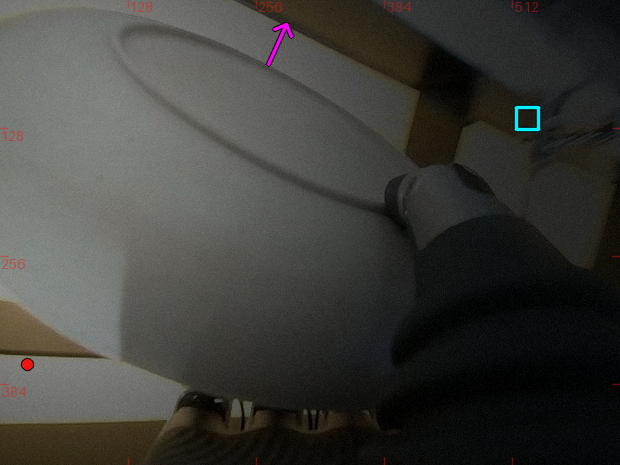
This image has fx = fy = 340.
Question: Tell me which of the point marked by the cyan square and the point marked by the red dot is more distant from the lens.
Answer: The point marked by the cyan square

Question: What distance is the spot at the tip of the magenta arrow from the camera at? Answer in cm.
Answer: 39.7 cm

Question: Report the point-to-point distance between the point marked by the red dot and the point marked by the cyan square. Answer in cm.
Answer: 73.8 cm

